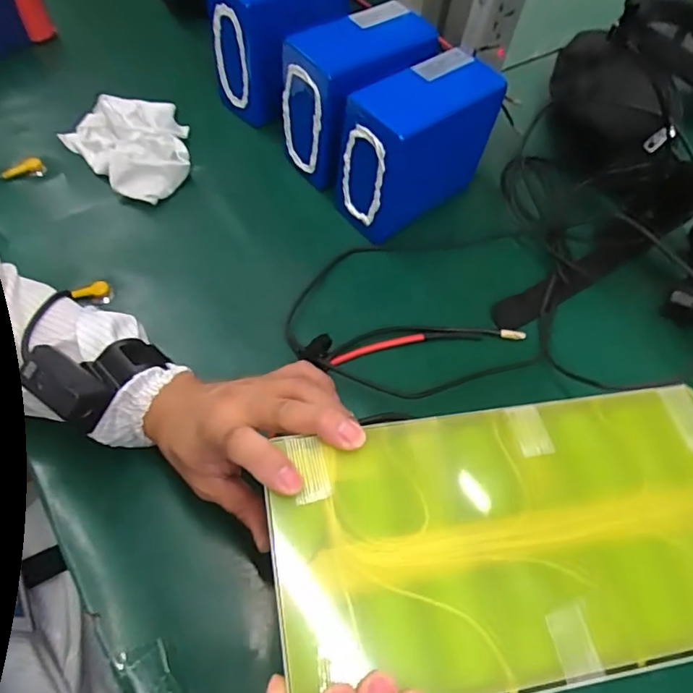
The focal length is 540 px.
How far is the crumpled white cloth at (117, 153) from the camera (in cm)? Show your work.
Opposite edges: (96, 100), (185, 181)
Actual size ≈ 13.6 cm
Size in the image = √((185 - 96)² + (181 - 100)²) = 120 px
Depth = focal length × actual size / size in the image = 540 × 13.6 / 120 = 61.2 cm
